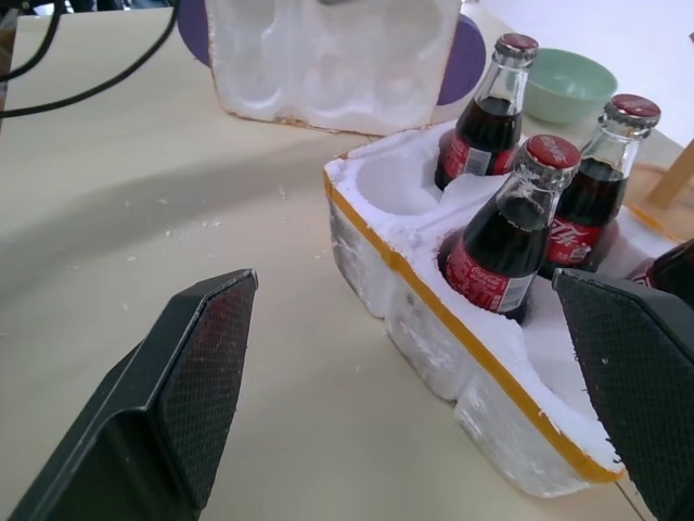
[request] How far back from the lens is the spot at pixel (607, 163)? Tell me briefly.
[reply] 251 millimetres, roughly.
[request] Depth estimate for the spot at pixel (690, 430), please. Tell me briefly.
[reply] It's roughly 61 millimetres from the lens.
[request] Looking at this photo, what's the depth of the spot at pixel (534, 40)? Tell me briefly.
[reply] Roughly 297 millimetres.
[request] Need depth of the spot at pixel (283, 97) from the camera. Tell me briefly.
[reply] The spot at pixel (283, 97) sits about 487 millimetres away.
